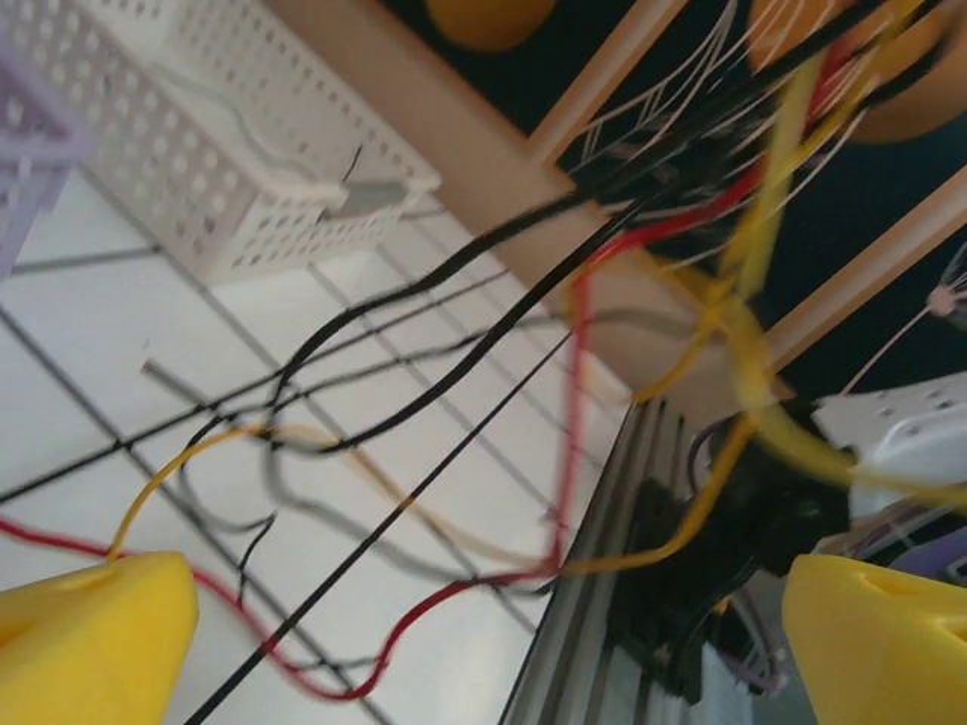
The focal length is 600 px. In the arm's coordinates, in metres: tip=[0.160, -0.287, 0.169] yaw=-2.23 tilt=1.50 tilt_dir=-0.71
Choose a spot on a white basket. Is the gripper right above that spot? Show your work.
White basket: at (266, 207)
Spot straight below the gripper: below the picture
Gap right in the picture ≈ -0.083 m
Gap up in the picture ≈ 0.242 m
Picture right, in the arm's axes = (cos(yaw), sin(yaw)) = (cos(-2.23), sin(-2.23)) = (-0.612, -0.790)
Picture up, in the arm's axes = (-sin(yaw), cos(yaw)) = (0.790, -0.612)
Move = gap right · picture right + gap up · picture up = -0.083 · (-0.612, -0.790) + 0.242 · (0.790, -0.612) = (0.242, -0.083) m
Target = tip + move = (0.160, -0.287) + (0.242, -0.083) = (0.402, -0.370) m
Distance to move = √(0.242² + (-0.083)²) = 0.256 m
Lined up (within 0.02 m)? 0.256 ≥ 0.02, so no
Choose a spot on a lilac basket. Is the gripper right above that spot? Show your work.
Lilac basket: at (46, 139)
Spot straight below the gripper: below the picture
Gap right in the picture ≈ -0.157 m
Gap up in the picture ≈ 0.180 m
Picture right, in the arm's axes = (cos(yaw), sin(yaw)) = (cos(-2.23), sin(-2.23)) = (-0.612, -0.790)
Picture up, in the arm's axes = (-sin(yaw), cos(yaw)) = (0.790, -0.612)
Move = gap right · picture right + gap up · picture up = -0.157 · (-0.612, -0.790) + 0.180 · (0.790, -0.612) = (0.238, 0.014) m
Target = tip + move = (0.160, -0.287) + (0.238, 0.014) = (0.398, -0.273) m
Distance to move = √(0.238² + 0.014²) = 0.238 m
Lined up (within 0.02 m)? 0.238 ≥ 0.02, so no
